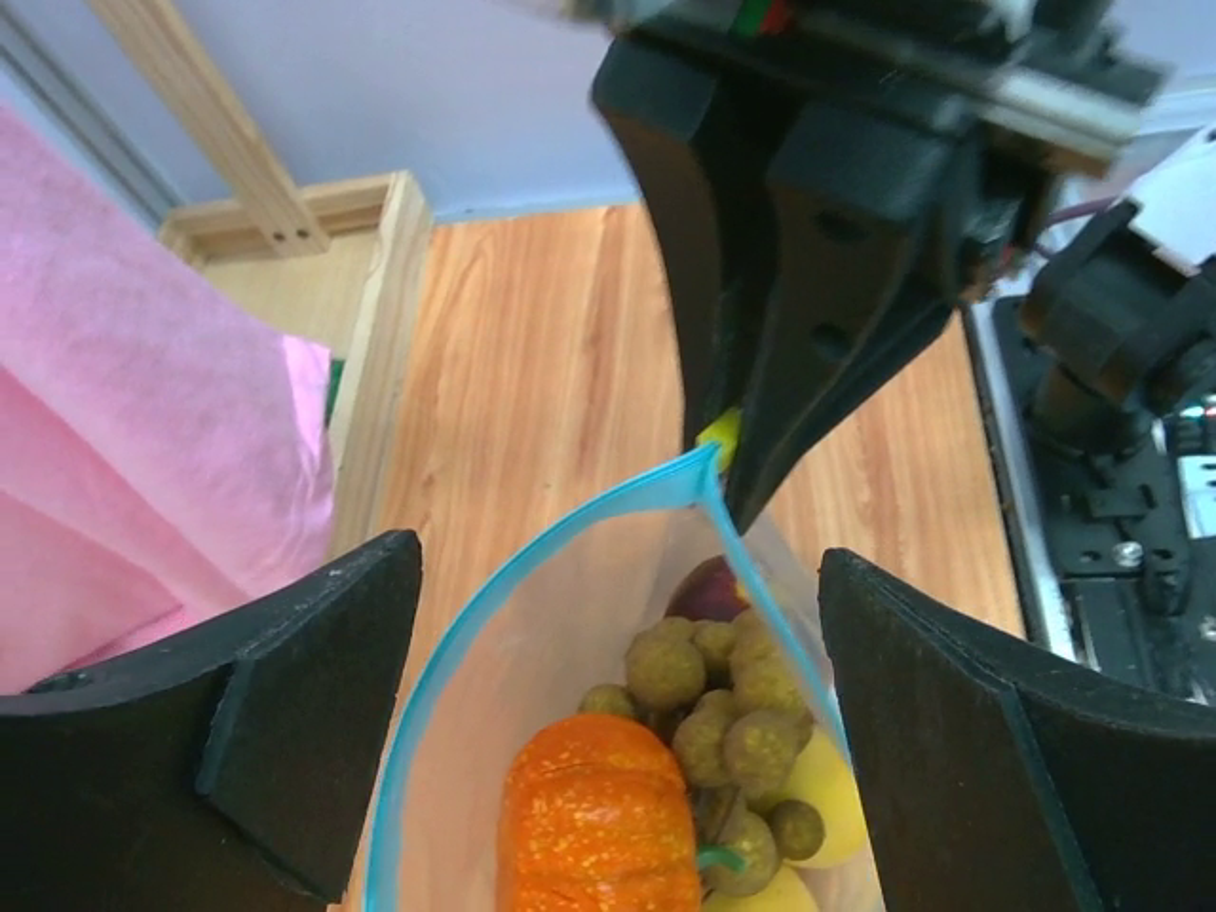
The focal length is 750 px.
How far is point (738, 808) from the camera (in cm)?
22.0
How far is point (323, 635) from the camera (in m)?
0.102
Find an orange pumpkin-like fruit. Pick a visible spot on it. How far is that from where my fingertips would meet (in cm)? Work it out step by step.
Where the fingertips would meet: pixel (615, 555), depth ≈ 14.9 cm
Orange pumpkin-like fruit: pixel (597, 836), depth ≈ 18.5 cm
Ahead = object depth − fingertip depth = 18.5 − 14.9 = 3.6 cm
Right of the fingertips ≈ -0.5 cm
Down from the fingertips ≈ 7.5 cm
Distance = √(ahead² + right² + down²) = √(3.6² + (-0.5)² + 7.5²) = 8.3 cm
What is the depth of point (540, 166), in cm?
68.0
